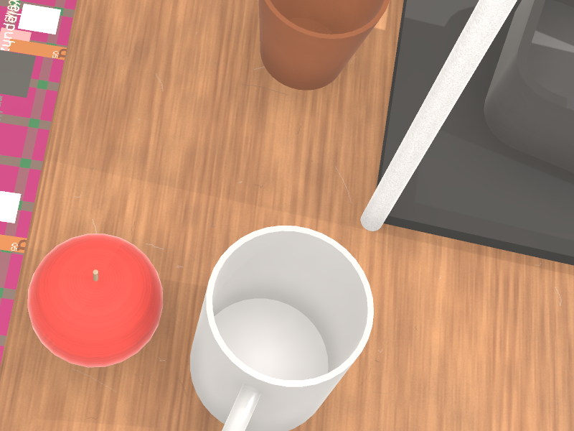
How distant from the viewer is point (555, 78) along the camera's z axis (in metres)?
0.699

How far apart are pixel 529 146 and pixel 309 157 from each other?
0.451 ft

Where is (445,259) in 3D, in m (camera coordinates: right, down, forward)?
(0.097, 0.027, 0.651)

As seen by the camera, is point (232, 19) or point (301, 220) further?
point (232, 19)

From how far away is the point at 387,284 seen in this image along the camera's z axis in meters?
0.638

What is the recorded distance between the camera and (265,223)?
2.105ft

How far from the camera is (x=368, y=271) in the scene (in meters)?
0.639

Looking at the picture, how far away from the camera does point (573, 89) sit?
0.698 m

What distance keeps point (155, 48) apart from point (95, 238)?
6.55 inches

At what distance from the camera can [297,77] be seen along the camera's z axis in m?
0.666

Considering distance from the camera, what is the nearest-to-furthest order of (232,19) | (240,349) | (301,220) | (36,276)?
1. (36,276)
2. (240,349)
3. (301,220)
4. (232,19)

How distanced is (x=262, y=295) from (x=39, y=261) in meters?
0.129

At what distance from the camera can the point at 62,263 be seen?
1.796 ft

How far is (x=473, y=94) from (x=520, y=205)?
0.262ft

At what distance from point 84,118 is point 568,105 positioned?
0.945 ft

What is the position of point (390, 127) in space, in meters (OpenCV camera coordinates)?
(0.065, -0.055, 0.668)

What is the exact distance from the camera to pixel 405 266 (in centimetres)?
64.4

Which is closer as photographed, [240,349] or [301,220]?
[240,349]

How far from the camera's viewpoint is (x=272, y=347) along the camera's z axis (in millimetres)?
607

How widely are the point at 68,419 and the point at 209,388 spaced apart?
3.19 inches

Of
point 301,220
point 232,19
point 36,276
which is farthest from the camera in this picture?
point 232,19

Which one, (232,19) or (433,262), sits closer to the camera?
(433,262)

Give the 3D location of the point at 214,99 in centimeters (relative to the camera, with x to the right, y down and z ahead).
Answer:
(-4.6, -7.2, 67.0)
